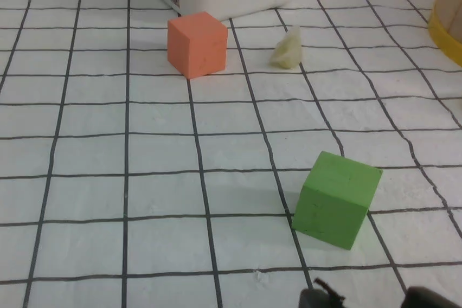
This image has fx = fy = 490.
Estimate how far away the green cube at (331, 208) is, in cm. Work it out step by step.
Real span ≈ 5.2 cm
Endpoints: (320, 239), (350, 158)
Span in the image = √((350 − 320)² + (239 − 158)²) = 86 px
Distance = focal length × real span / span in the image = 490 × 5.2 / 86 = 29.6 cm
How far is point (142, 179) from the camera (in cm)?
34.3
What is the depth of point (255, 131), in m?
0.39
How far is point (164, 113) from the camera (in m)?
0.40
